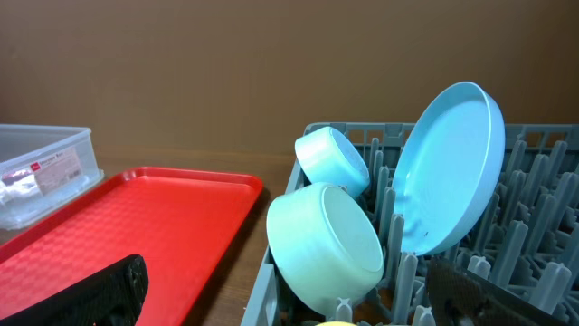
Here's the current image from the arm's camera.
So which is further, the spot at pixel (186, 311) or the spot at pixel (433, 271)?
The spot at pixel (186, 311)
Report the depth value at the spot at pixel (233, 182). Say it as you would aloud.
Fifty-four centimetres
Which is the closer of the two, the spot at pixel (380, 105) or the spot at pixel (494, 187)?
The spot at pixel (494, 187)
Need the camera-distance difference: the spot at pixel (574, 182) minus the spot at pixel (316, 208). Say it as you would aloud.
Ten centimetres
need distance the spot at pixel (433, 271) to the spot at pixel (316, 208)
Say it as you would aloud.
Fourteen centimetres
